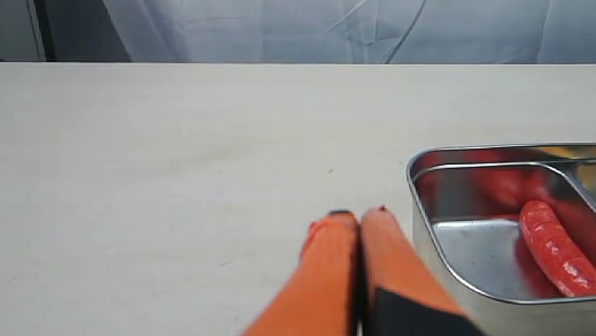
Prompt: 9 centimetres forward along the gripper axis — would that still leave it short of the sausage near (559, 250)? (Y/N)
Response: Y

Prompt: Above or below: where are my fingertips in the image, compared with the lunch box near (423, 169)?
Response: The fingertips appear below the lunch box near (423, 169) in the image.

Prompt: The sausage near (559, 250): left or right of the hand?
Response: Right, I think.

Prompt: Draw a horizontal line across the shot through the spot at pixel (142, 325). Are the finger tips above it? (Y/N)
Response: Y.

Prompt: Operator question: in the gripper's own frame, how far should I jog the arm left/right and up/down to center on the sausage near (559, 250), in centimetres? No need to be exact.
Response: To line the gripper up with the sausage near (559, 250) in its own frame, it should move 13 centimetres to the right and 15 centimetres down.

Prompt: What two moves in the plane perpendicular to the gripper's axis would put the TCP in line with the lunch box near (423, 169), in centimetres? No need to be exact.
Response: Go 5 centimetres to the right and 12 centimetres down.

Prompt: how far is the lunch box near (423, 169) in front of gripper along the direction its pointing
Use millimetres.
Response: 263 millimetres in the pointing direction.

